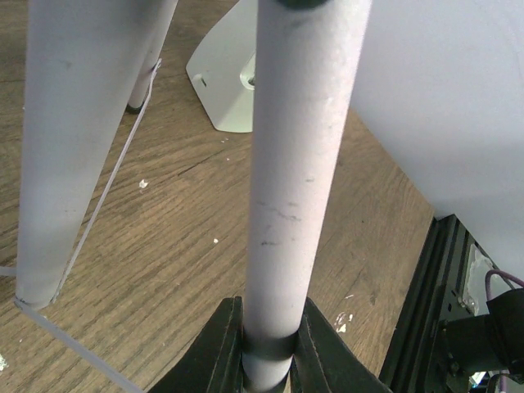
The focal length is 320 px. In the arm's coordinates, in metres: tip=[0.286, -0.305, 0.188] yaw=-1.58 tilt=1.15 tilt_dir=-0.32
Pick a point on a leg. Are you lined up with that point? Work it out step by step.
Leg: at (308, 44)
Spot straight below the gripper: (124, 376)
Error right in the picture ≈ -0.039 m (measured in the arm's xy plane; from this camera angle, the point appears right of the landing spot)
Error up in the picture ≈ 0.009 m
Picture right, in the arm's axes = (cos(yaw), sin(yaw)) = (cos(-1.58), sin(-1.58)) = (-0.009, -1.000)
Picture up, in the arm's axes = (-sin(yaw), cos(yaw)) = (1.000, -0.009)
Move = error right × picture right + error up × picture up = -0.039 × (-0.009, -1.000) + 0.009 × (1.000, -0.009) = (0.009, 0.039) m
New position = tip + move = (0.286, -0.305) + (0.009, 0.039) = (0.295, -0.266) m
Length of the move = √(0.009² + 0.039²) = 0.040 m
Lined up (within 0.02 m)? 0.040 ≥ 0.02, so no
